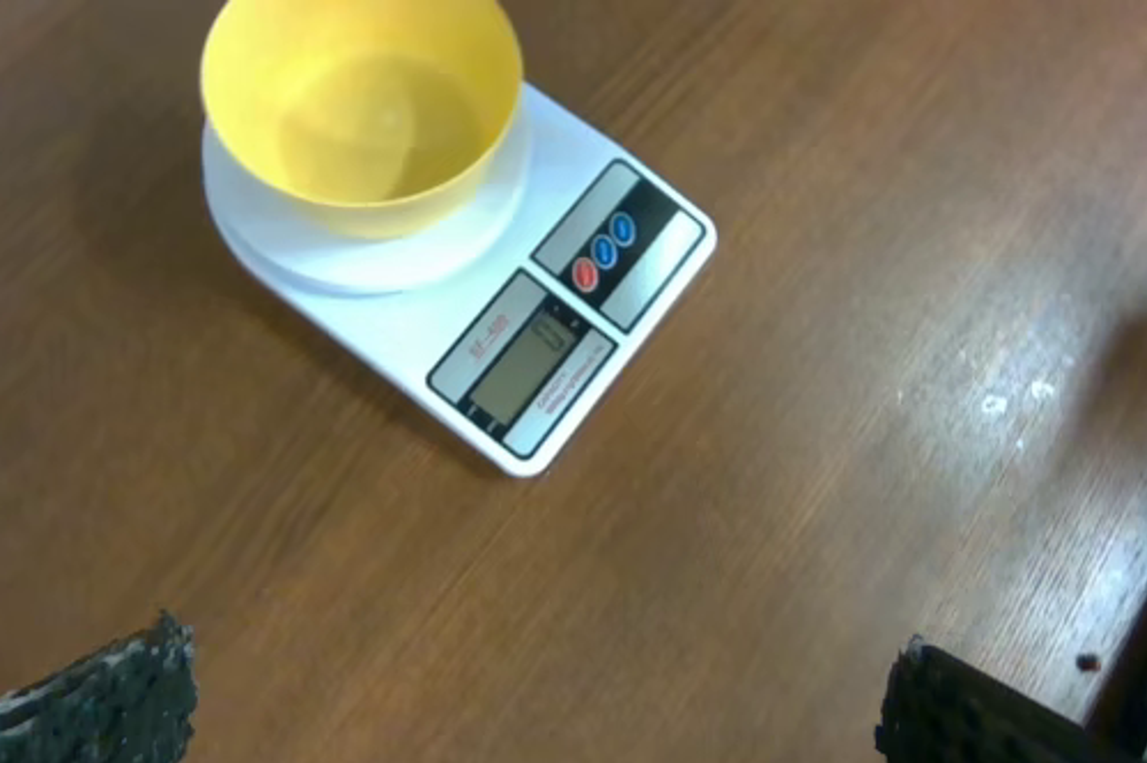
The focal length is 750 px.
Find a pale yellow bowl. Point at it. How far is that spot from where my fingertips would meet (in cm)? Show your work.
Where the fingertips would meet: at (543, 679), depth ≈ 9.5 cm
Pale yellow bowl: at (357, 88), depth ≈ 32.4 cm
Forward = object depth − fingertip depth = 32.4 − 9.5 = 22.9 cm
Right of the fingertips ≈ -8.3 cm
Down from the fingertips ≈ -17.6 cm
Straight-line distance = √(forward² + right² + down²) = √(22.9² + (-8.3)² + (-17.6)²) = 30.1 cm
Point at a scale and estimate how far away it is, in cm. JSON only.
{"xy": [499, 309], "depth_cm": 32.3}
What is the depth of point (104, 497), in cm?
31.2
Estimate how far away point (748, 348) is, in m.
0.35
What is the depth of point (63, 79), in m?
0.37
